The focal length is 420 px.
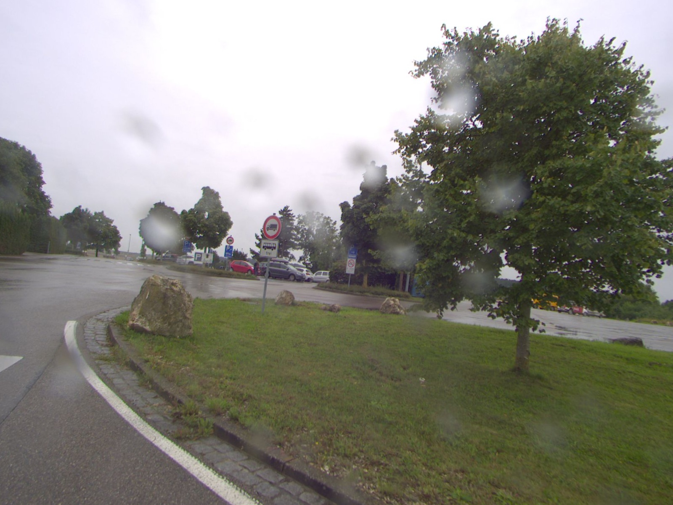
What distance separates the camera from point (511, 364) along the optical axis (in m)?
7.66

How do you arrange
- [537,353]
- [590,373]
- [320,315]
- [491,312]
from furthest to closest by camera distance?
[320,315]
[537,353]
[590,373]
[491,312]

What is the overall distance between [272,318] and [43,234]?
31877 mm

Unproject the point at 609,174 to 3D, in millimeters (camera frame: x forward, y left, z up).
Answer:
(4358, -2795, 766)

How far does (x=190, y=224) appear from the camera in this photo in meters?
31.5

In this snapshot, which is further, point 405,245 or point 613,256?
point 405,245

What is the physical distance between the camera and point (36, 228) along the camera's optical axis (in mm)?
32604

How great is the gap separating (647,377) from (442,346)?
3.66 meters

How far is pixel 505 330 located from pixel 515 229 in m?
4.66

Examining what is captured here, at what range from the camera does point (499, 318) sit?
5.64 meters

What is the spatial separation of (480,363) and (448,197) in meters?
3.16

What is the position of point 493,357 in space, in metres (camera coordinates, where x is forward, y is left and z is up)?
(8.20, -3.08, -1.98)

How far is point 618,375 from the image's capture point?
305 inches

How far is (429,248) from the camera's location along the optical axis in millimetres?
7068

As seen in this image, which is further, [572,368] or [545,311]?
[572,368]

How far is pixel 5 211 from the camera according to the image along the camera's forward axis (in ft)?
81.9

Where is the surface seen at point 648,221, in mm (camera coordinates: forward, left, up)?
(5502, -4033, 386)

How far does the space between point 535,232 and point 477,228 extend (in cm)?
143

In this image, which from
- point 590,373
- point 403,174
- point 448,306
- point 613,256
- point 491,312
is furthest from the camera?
point 590,373

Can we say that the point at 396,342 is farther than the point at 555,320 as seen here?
Yes

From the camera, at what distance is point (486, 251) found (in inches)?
261

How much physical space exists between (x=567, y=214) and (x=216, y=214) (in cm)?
2921

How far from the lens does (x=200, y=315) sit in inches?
359
